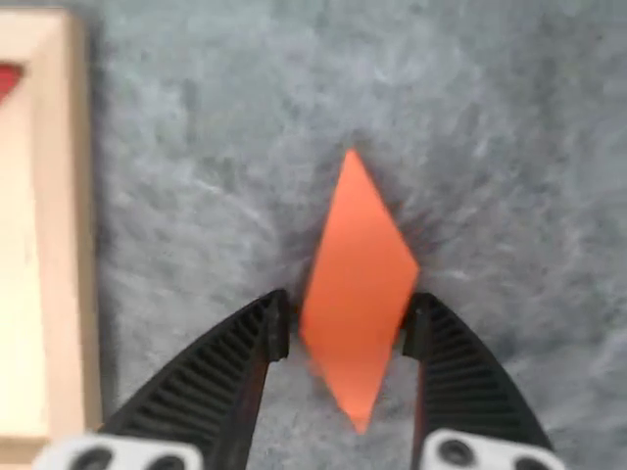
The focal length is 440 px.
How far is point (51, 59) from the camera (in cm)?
10.1
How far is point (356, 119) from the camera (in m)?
0.11
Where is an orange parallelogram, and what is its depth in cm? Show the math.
Location: (358, 284)
Opposite edges: (308, 277), (407, 306)
Apparent size = √((407 - 308)² + (306 - 277)²) = 103 px
True size ≈ 2.6 cm
Depth = focal length × true size / apparent size = 440 × 2.6 / 103 = 11.1 cm
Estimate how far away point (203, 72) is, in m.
0.11
